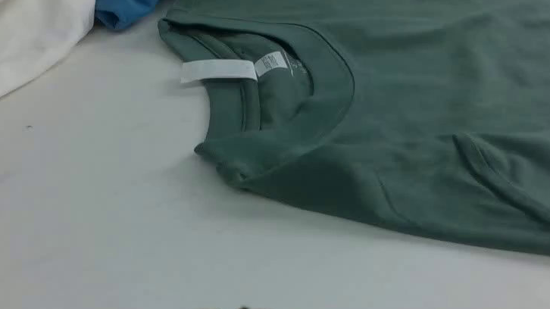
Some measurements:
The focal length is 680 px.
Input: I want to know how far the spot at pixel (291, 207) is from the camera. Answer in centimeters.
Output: 33.9
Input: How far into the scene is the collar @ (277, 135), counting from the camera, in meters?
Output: 0.382
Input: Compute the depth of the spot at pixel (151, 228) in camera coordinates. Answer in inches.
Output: 12.9
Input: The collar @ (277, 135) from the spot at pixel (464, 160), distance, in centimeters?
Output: 9.8
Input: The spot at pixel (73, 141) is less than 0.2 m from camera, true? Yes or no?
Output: no
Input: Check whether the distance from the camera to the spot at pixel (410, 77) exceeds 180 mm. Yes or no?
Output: yes
